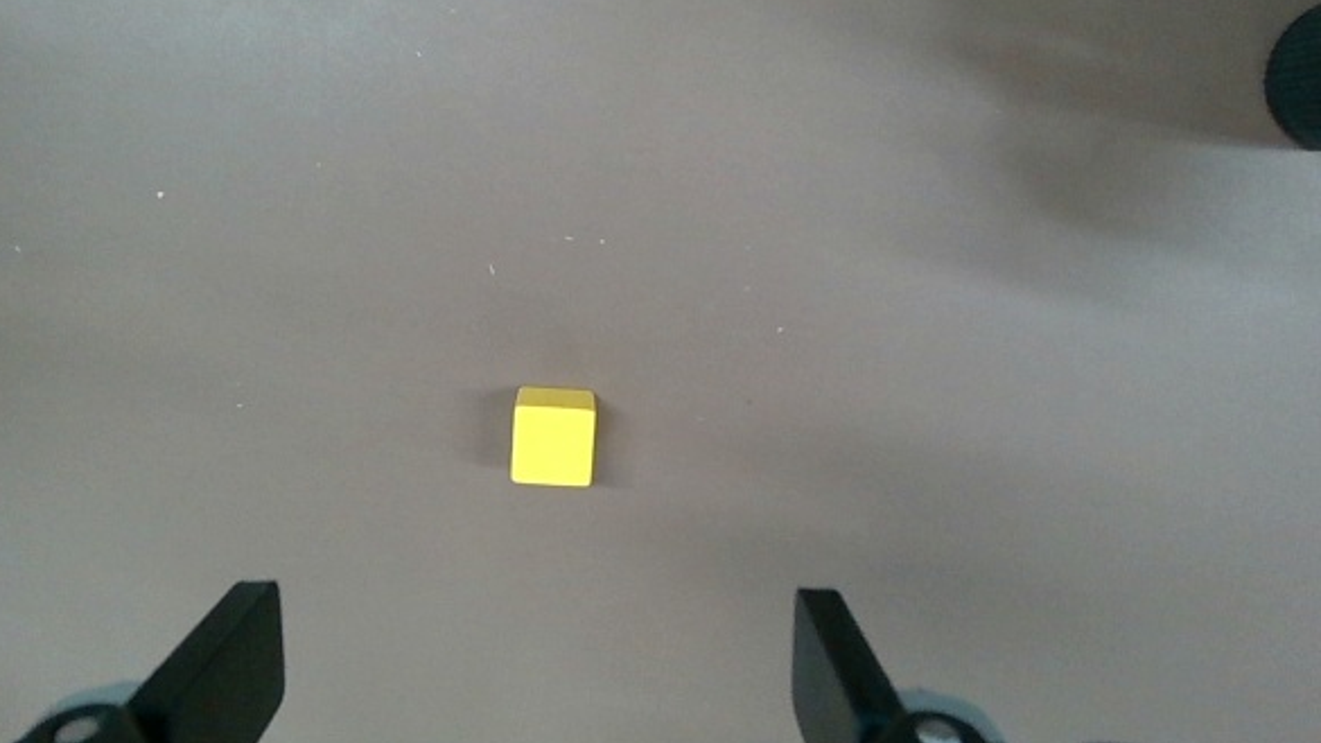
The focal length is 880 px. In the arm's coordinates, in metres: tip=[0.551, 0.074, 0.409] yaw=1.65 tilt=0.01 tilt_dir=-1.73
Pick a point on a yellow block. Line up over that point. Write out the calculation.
Yellow block: at (556, 418)
Spot straight below the gripper: (586, 312)
Gap right in the image: about -0.019 m
Gap up in the image: about -0.061 m
Image right, in the arm's axes = (cos(yaw), sin(yaw)) = (cos(1.65), sin(1.65)) = (-0.079, 0.997)
Image up, in the arm's axes = (-sin(yaw), cos(yaw)) = (-0.997, -0.079)
Move = gap right * image right + gap up * image up = -0.019 * (-0.079, 0.997) + (-0.061) * (-0.997, -0.079) = (0.062, -0.014) m
New position = tip + move = (0.551, 0.074) + (0.062, -0.014) = (0.613, 0.060) m
Length of the move = sqrt(0.062^2 + (-0.014)^2) = 0.064 m
Already lined up (within 0.02 m)? 0.064 >= 0.02, so no
